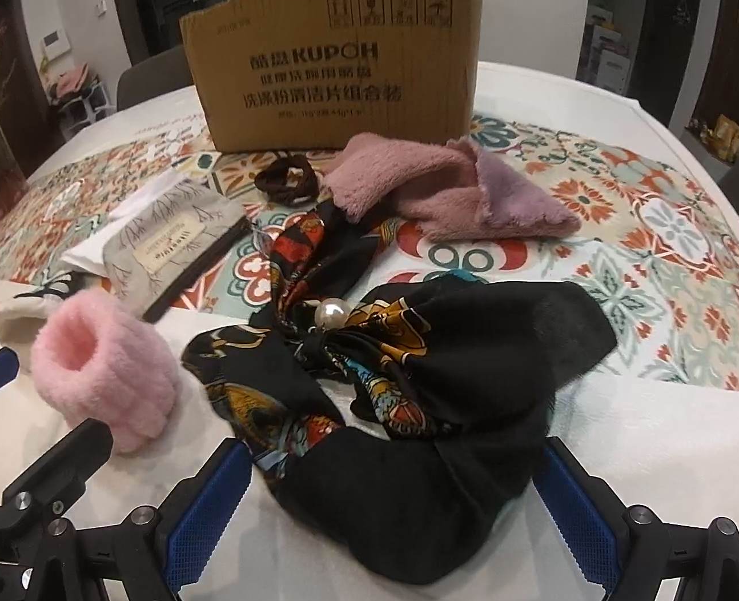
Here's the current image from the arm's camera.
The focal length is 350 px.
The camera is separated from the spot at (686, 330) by 147 mm.
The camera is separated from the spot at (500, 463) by 86 mm.
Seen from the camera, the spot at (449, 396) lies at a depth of 104 mm.
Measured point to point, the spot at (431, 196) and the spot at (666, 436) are 183 mm apart.
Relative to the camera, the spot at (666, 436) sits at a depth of 113 mm.
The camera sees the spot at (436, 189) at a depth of 199 mm.
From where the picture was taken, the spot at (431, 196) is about 198 mm away.
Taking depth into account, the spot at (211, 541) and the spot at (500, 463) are 85 mm apart.
